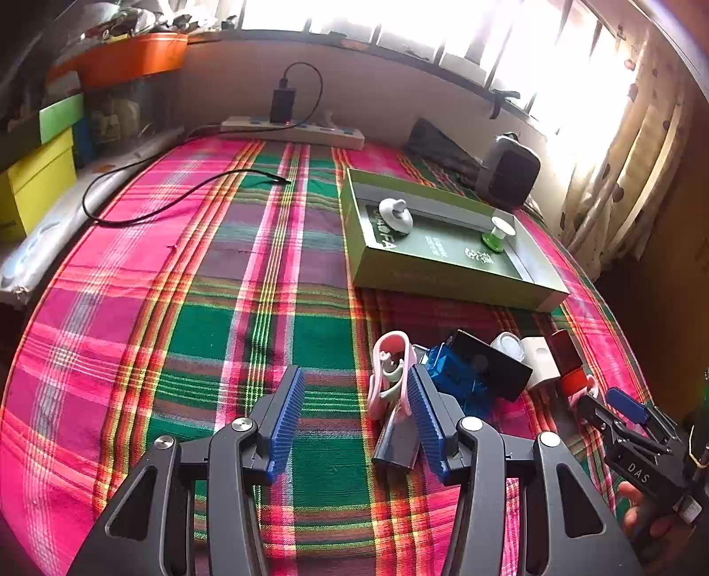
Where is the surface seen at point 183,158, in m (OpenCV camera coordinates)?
(-0.238, -0.199, 0.288)

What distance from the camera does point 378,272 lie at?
0.187 m

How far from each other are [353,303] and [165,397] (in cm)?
13.5

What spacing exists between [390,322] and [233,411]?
116mm

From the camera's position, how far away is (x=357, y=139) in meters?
0.421

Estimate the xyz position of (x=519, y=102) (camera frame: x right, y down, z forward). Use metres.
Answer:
(0.421, -0.507, 0.461)

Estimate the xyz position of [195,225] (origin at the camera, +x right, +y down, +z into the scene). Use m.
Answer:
(-0.139, -0.066, 0.205)

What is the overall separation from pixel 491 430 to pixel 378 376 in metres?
0.075

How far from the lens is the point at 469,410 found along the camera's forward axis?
14.1 centimetres

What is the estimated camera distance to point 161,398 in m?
0.112

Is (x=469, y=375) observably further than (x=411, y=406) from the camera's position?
Yes

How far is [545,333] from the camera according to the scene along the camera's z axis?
0.748 ft

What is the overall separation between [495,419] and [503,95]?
2.230ft

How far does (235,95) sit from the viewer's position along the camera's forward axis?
395 millimetres

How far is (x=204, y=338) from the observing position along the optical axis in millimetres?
143

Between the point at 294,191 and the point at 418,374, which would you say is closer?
the point at 418,374

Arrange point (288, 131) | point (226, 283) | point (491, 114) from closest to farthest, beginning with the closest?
point (226, 283)
point (288, 131)
point (491, 114)

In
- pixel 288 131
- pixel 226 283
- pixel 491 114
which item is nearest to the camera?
pixel 226 283

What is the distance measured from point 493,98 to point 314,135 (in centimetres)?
43.6

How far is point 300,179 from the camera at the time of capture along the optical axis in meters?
0.299

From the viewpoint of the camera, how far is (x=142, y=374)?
0.380ft

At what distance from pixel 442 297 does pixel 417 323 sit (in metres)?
0.039

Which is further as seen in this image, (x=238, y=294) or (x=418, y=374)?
(x=238, y=294)
